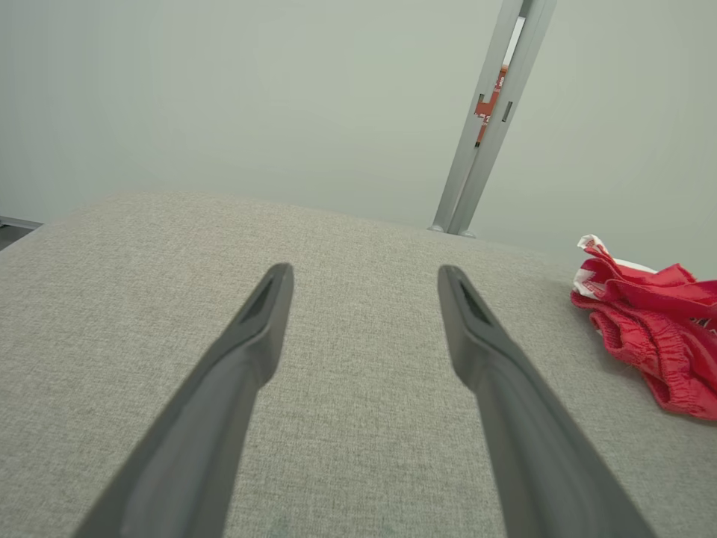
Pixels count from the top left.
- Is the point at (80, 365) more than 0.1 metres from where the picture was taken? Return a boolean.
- true
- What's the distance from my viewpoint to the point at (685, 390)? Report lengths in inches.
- 9.6 inches
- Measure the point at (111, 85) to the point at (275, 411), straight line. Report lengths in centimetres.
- 72.8 centimetres
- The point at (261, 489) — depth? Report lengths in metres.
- 0.175 metres
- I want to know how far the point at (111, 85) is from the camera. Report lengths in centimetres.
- 64.0 centimetres
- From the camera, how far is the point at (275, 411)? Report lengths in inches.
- 8.2 inches
